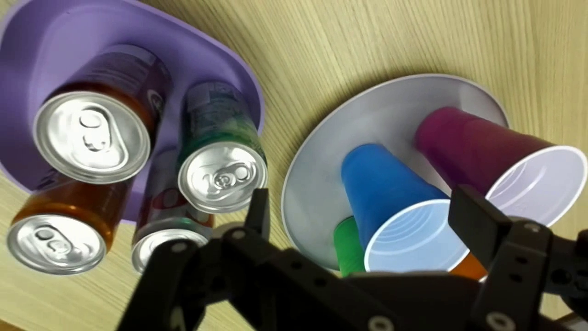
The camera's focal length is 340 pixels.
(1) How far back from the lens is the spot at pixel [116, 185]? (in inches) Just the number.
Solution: 9.4
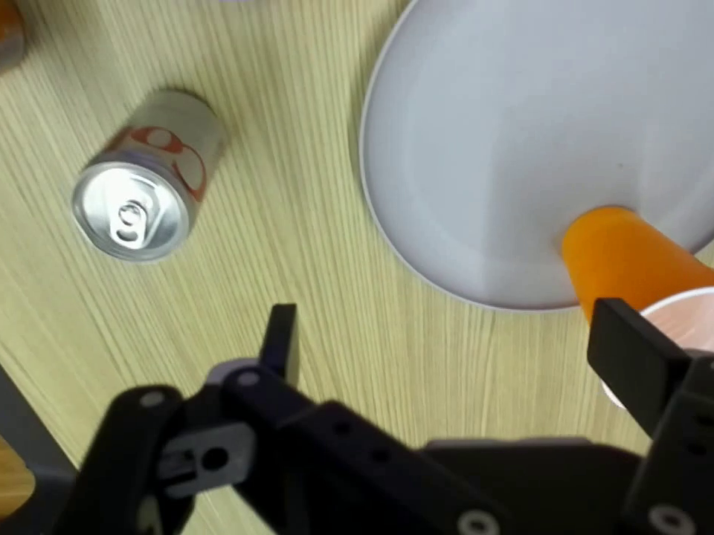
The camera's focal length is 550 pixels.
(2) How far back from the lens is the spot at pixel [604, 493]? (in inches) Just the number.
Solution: 3.4
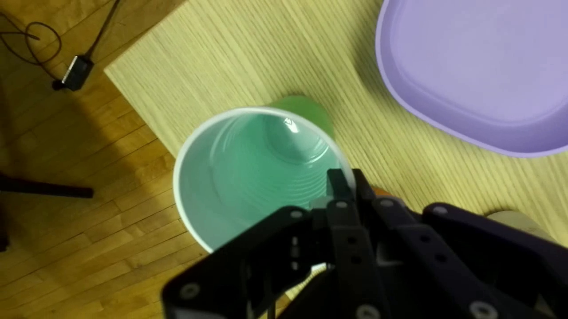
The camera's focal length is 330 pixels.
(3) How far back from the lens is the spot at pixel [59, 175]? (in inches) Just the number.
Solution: 46.1
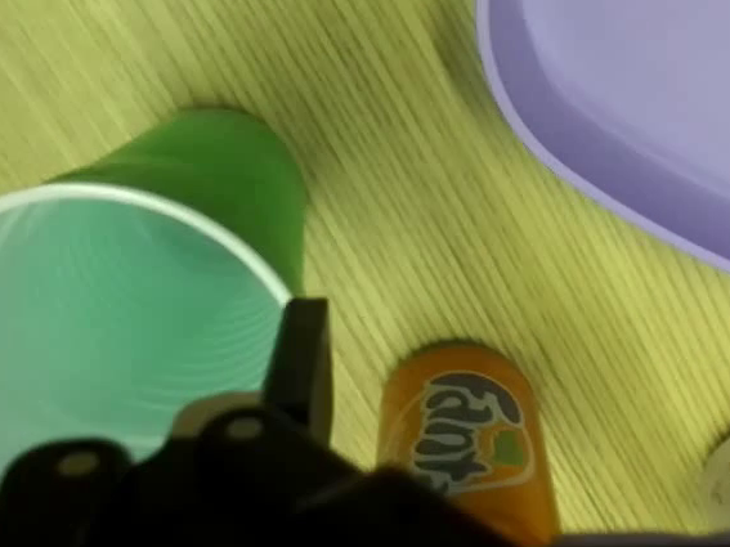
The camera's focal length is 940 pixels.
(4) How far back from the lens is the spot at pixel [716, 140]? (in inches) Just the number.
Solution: 11.7
